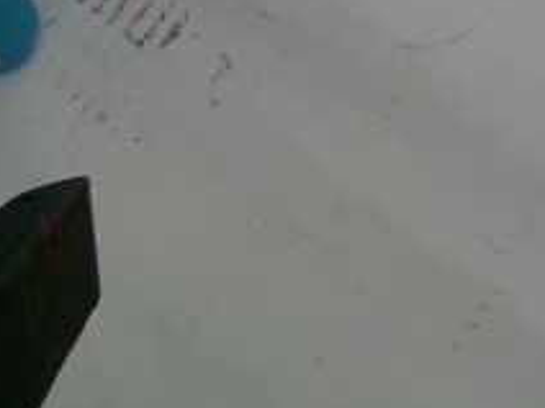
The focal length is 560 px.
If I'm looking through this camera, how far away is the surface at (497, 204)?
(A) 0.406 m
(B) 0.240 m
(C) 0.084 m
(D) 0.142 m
B
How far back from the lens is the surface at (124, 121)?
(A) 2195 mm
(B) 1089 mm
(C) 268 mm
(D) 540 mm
C
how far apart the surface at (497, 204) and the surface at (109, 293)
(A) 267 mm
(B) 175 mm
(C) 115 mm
B
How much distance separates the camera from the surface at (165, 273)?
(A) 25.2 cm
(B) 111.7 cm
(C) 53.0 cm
A
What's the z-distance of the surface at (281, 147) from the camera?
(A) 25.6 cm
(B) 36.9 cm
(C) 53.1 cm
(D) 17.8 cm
A
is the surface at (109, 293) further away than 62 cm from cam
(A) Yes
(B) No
B
